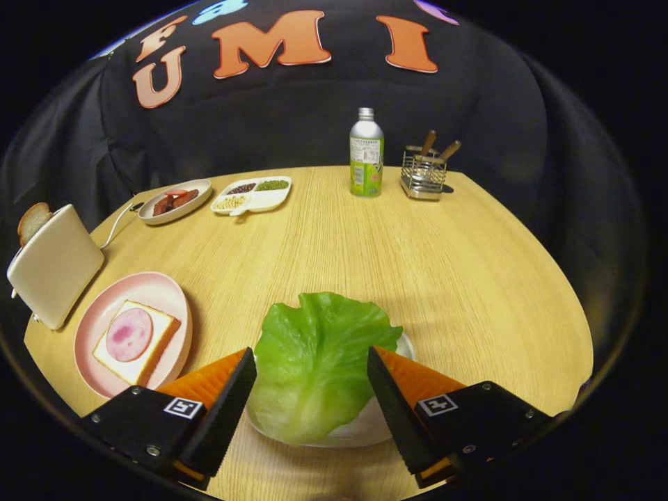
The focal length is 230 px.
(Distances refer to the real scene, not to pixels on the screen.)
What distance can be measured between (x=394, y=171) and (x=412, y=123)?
0.743 ft

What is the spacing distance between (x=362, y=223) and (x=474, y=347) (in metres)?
0.262

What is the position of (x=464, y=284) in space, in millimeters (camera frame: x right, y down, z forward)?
(165, 46, 252)

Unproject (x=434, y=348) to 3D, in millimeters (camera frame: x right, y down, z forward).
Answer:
(100, 106, 187)

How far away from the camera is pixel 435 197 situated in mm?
417

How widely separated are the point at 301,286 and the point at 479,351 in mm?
218

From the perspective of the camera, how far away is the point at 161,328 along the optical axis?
17.3 cm

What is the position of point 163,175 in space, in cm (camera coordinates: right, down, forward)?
(-74.3, -39.8, 75.7)

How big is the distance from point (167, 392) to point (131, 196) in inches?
48.59

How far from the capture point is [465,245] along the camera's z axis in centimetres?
31.5

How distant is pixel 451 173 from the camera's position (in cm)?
55.8

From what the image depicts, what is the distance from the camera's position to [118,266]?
29.6 centimetres

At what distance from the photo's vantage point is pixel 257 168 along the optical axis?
2.317 feet

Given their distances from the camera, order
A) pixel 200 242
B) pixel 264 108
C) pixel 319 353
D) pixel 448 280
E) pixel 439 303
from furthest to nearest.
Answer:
pixel 264 108, pixel 200 242, pixel 448 280, pixel 439 303, pixel 319 353

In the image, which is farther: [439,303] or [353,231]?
[353,231]

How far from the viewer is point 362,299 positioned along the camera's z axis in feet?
0.790

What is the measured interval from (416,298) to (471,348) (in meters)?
0.092

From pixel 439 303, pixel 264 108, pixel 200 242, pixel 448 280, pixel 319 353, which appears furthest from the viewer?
pixel 264 108

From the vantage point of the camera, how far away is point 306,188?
0.479m

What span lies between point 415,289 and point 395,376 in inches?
6.50

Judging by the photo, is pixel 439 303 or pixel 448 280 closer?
pixel 439 303

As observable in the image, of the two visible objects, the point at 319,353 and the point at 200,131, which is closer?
the point at 319,353

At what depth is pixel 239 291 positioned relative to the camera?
10.04 inches
